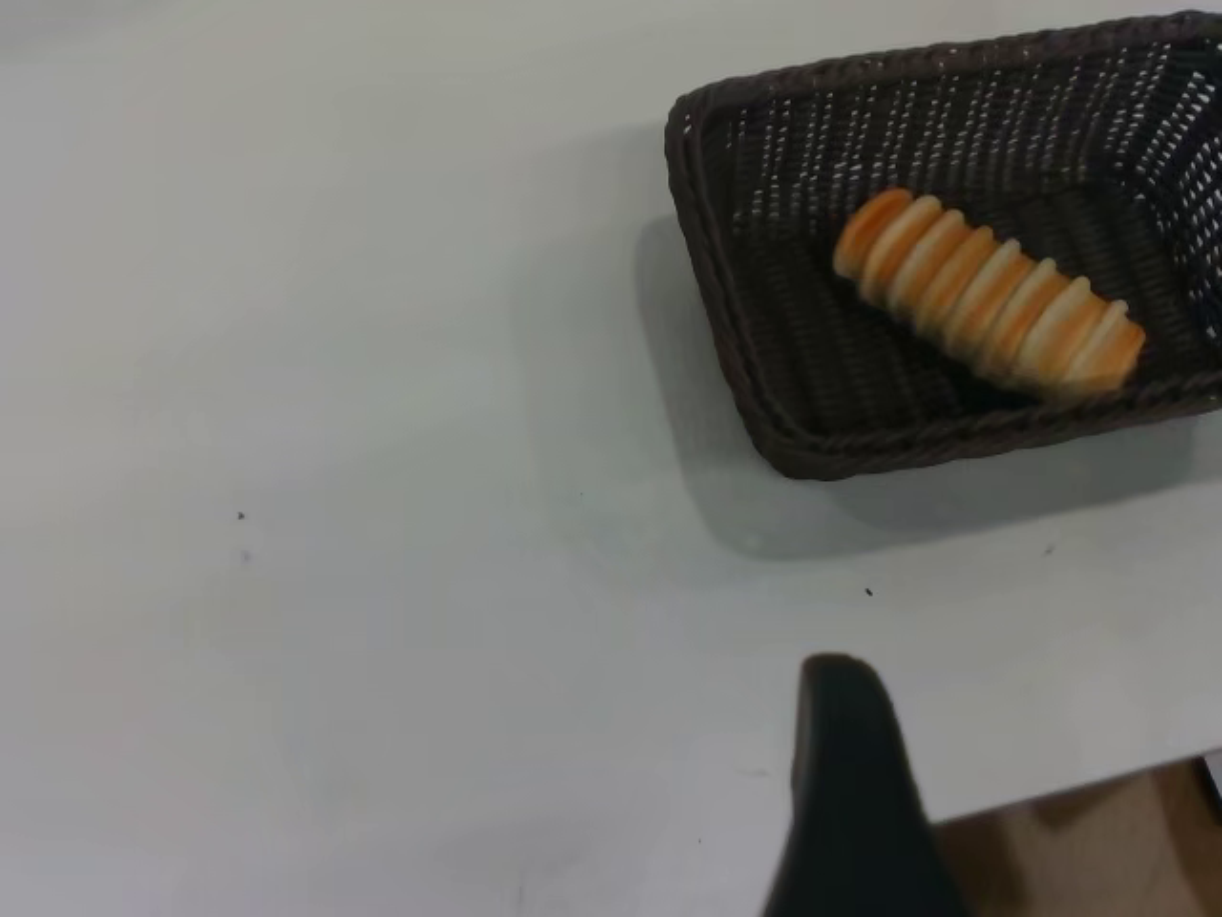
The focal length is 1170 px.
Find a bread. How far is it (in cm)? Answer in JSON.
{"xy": [1028, 325], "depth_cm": 52.8}
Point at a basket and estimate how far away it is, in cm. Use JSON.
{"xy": [1075, 138], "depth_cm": 61.1}
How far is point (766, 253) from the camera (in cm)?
60.4
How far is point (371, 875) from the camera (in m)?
0.479
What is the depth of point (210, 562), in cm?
53.5
